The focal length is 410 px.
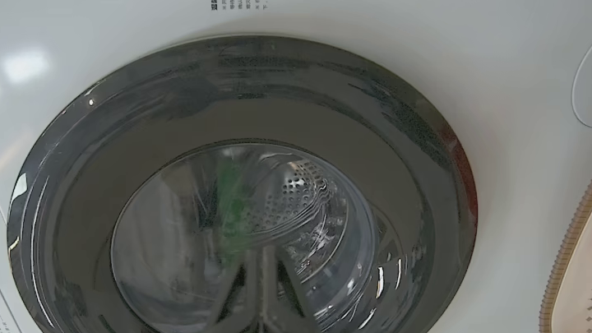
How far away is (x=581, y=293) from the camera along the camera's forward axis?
0.498m

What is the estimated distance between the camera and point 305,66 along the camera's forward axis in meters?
0.367

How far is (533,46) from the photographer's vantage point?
46.8cm

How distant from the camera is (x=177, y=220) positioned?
48.3 cm

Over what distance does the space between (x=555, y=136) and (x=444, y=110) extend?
0.160 metres

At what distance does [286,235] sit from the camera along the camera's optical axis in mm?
532

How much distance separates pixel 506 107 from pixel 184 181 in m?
0.375

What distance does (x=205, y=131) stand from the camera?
0.387 meters

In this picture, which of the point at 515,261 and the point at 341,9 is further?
the point at 515,261

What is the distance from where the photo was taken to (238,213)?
1.662ft

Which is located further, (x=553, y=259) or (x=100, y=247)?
(x=553, y=259)

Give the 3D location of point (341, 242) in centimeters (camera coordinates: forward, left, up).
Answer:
(53.9, -6.0, -10.1)

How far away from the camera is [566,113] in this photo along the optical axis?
0.512m

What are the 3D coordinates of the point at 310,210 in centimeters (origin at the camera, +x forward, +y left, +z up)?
(52.3, -1.7, -5.7)

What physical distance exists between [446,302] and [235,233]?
295mm

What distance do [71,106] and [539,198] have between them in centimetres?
56.4

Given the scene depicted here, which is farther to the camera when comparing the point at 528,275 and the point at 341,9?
the point at 528,275

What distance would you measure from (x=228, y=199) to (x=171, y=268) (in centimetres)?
12.3

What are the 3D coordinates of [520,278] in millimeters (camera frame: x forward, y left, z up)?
(607, -330, -166)

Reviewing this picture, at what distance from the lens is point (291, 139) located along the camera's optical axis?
1.346 feet

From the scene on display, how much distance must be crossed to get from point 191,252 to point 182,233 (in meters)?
0.032
